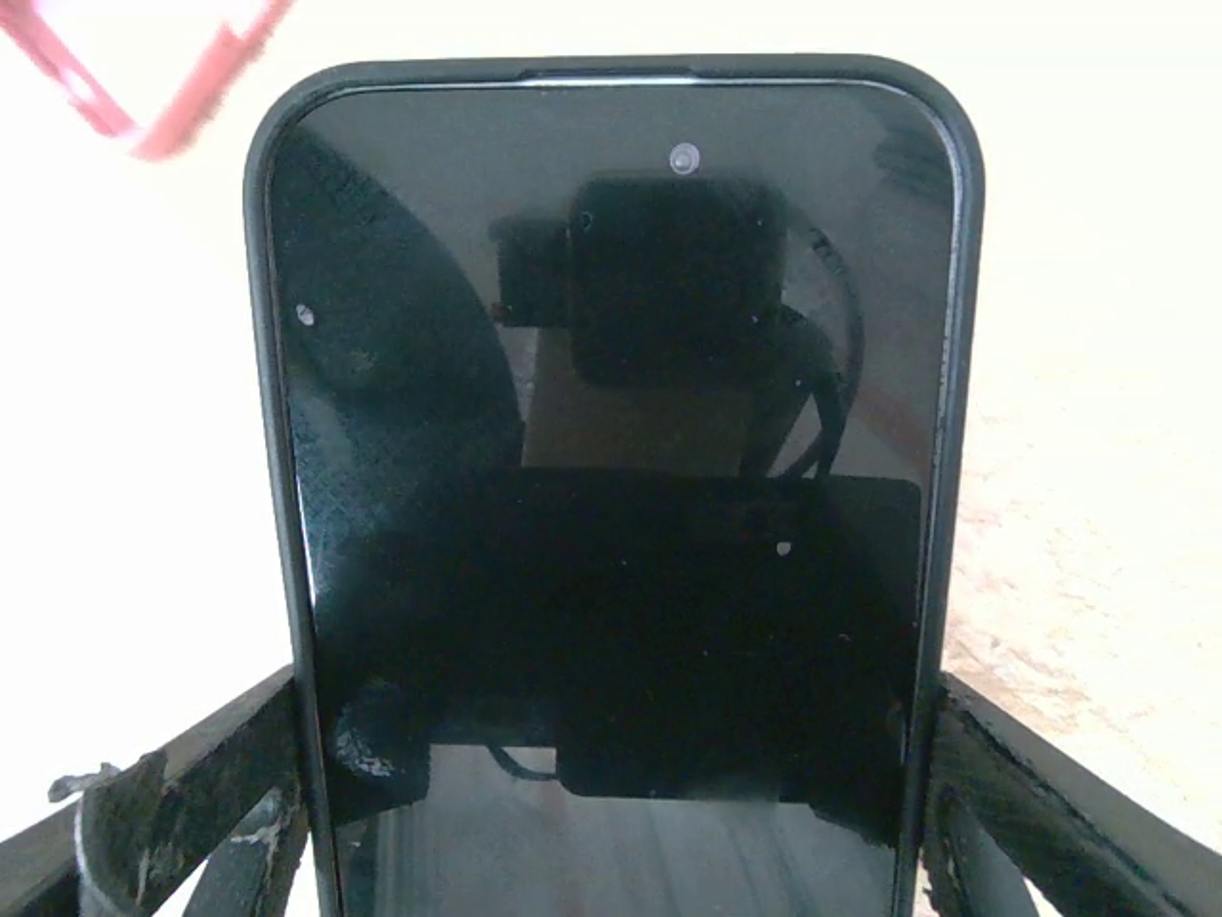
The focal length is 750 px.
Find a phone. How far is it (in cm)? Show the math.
Pixel: (613, 329)
Endpoints: (274, 487), (956, 484)
Apparent size = sqrt((956 - 274)**2 + (487 - 484)**2) = 682 px
Actual size ~ 7.4 cm
Depth = focal length * actual size / apparent size = 750 * 7.4 / 682 = 8.1 cm
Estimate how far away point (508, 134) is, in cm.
7.4
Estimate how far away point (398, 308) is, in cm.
7.8
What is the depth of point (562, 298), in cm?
7.7
